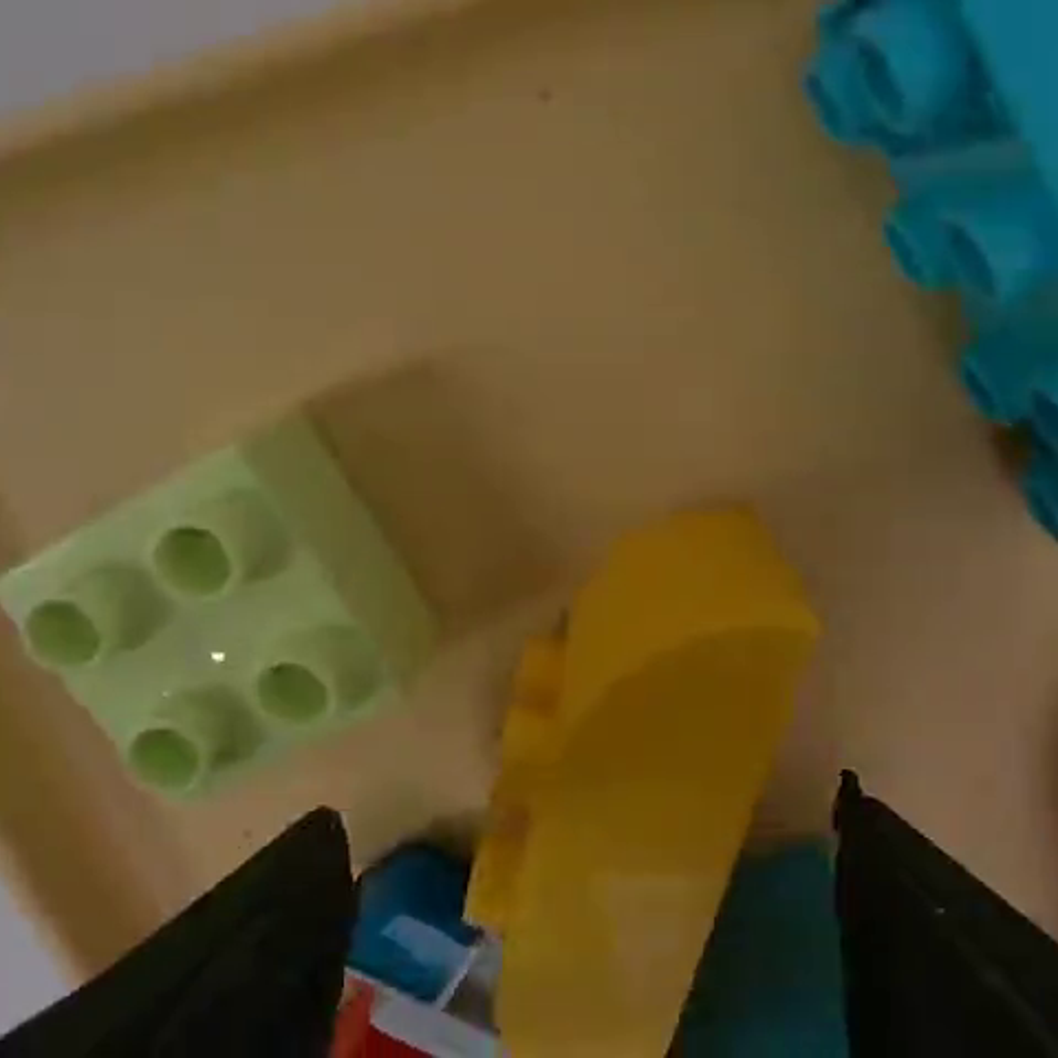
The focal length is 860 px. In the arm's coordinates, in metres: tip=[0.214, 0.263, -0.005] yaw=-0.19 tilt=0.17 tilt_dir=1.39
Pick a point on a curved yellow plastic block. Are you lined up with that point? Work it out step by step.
Curved yellow plastic block: at (673, 752)
Spot straight below the gripper: (596, 849)
Offset right in the picture ≈ 0.008 m
Offset up in the picture ≈ 0.018 m
Picture right, in the arm's axes = (cos(yaw), sin(yaw)) = (cos(-0.19), sin(-0.19)) = (0.982, -0.189)
Picture up, in the arm's axes = (-sin(yaw), cos(yaw)) = (0.189, 0.982)
Move = offset right × picture right + offset up × picture up = 0.008 × (0.982, -0.189) + 0.018 × (0.189, 0.982) = (0.011, 0.016) m
Goal = tip + move = (0.214, 0.263) + (0.011, 0.016) = (0.225, 0.279) m
Distance to move = √(0.011² + 0.016²) = 0.019 m
Lined up (within 0.02 m)? 0.019 < 0.02, so yes
